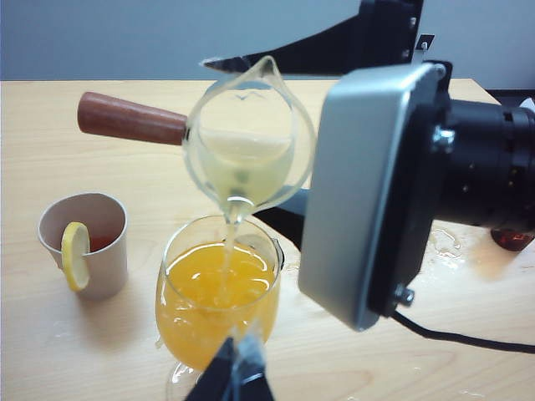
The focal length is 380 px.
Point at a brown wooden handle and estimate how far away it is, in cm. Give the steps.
Position in the image: (129, 119)
Edge pixels: (127, 139), (134, 103)
Apparent span = sqrt((134 - 127)^2 + (139 - 103)^2) = 37 px
Physical span: about 1.6 cm
Depth = focal length * physical span / apparent span = 380 * 1.6 / 37 = 16.4 cm
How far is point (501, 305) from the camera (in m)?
0.462
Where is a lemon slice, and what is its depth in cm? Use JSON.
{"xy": [76, 257], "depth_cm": 30.6}
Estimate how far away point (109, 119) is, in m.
0.166
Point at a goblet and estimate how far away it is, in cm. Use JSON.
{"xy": [219, 302], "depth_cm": 21.9}
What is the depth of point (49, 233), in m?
0.344
